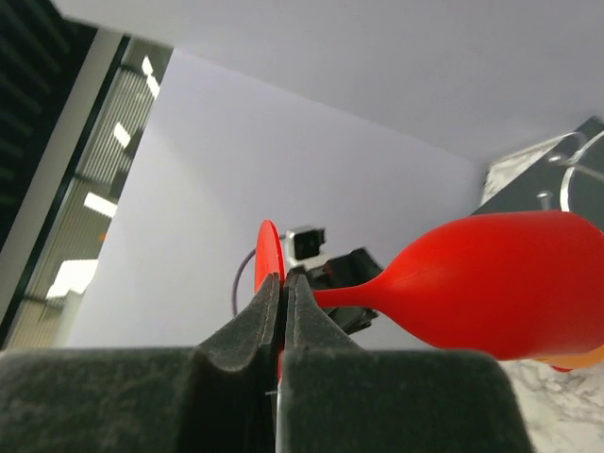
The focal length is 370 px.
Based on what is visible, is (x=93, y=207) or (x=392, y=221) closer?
(x=392, y=221)

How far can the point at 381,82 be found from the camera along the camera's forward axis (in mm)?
851

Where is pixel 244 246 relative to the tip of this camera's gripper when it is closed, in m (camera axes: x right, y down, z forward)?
(-0.150, 0.026, 0.813)

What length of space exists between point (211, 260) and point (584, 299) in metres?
0.858

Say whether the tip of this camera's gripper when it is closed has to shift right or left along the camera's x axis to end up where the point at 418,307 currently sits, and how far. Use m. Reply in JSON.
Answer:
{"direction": "right", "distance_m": 0.058}

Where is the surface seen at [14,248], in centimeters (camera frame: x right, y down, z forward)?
(-183.4, 12.3, 230.8)

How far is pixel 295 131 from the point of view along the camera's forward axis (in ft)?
3.301

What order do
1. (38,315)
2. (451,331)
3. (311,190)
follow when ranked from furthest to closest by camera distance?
(38,315), (311,190), (451,331)

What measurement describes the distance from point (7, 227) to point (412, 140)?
8.241 feet

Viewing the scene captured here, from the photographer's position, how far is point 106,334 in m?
0.890

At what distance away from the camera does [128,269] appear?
90.9 cm

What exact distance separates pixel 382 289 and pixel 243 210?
819 millimetres

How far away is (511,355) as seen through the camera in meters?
0.178

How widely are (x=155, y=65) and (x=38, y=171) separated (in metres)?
1.077

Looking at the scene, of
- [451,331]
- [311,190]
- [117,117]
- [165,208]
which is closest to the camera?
[451,331]

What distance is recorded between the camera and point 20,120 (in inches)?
86.74

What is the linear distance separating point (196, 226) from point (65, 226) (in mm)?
2001

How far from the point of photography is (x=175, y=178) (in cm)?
93.9

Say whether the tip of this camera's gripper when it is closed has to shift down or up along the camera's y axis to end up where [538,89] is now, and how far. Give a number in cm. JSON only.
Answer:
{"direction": "up", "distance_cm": 29.5}

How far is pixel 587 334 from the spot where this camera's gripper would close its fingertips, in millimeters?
147

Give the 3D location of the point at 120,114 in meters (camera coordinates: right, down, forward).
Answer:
(-1.299, -0.806, 2.581)

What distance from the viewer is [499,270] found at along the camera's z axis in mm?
167

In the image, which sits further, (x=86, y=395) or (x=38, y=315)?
(x=38, y=315)

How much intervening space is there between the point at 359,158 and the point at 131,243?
0.640 meters

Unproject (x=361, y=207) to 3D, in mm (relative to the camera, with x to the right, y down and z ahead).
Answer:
(158, -61, 1032)

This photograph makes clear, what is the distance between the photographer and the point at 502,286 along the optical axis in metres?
0.165

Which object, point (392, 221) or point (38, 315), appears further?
point (38, 315)
